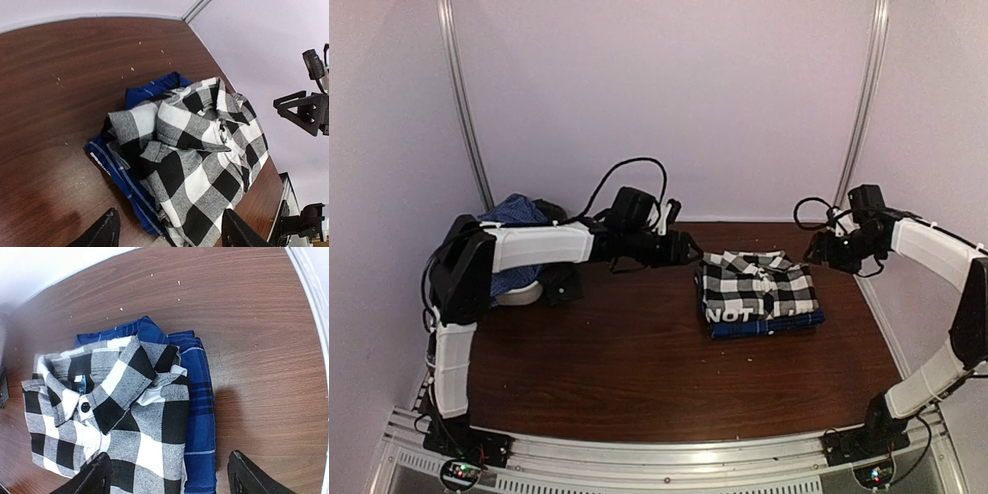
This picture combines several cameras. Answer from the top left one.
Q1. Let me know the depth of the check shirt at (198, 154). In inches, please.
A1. The camera is 8.1 in from the check shirt at (198, 154).

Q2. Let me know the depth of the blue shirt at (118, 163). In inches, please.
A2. The camera is 7.5 in from the blue shirt at (118, 163).

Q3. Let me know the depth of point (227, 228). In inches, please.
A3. The camera is 3.2 in from point (227, 228).

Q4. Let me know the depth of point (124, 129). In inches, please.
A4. The camera is 6.4 in from point (124, 129).

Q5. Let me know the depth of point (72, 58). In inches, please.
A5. The camera is 9.4 in from point (72, 58).

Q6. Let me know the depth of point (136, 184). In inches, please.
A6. The camera is 7.6 in from point (136, 184).

